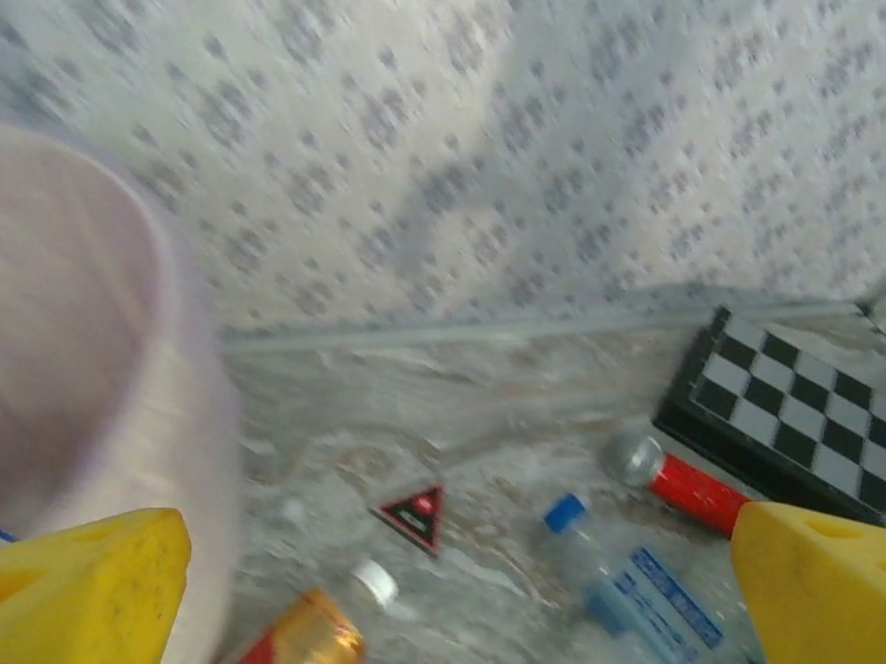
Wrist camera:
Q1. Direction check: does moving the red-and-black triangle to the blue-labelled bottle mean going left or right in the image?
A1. right

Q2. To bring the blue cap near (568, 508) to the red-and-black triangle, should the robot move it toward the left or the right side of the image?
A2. left

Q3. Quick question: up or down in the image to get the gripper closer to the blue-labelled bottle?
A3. down

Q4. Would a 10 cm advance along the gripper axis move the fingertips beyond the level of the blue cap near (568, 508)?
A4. no

